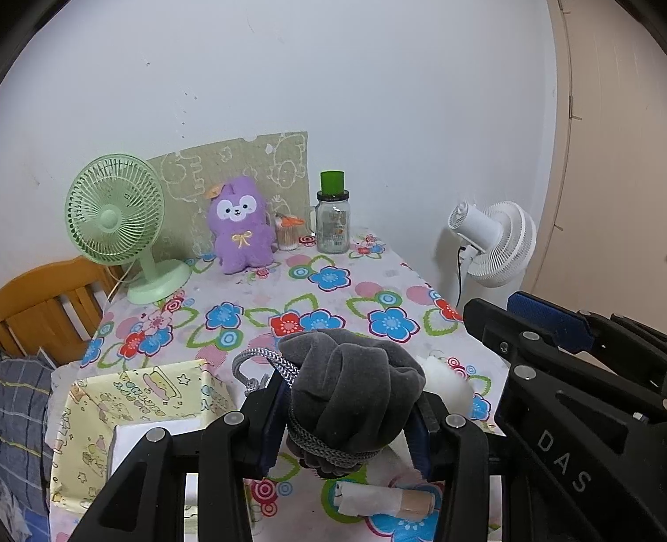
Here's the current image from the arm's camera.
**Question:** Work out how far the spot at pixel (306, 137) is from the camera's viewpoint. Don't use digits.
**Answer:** sixty-two centimetres

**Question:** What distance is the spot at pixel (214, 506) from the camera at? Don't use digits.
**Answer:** four centimetres

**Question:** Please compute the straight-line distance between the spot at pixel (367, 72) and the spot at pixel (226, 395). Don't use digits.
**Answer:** seventy-five centimetres

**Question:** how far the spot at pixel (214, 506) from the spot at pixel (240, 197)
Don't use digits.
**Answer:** sixty-one centimetres

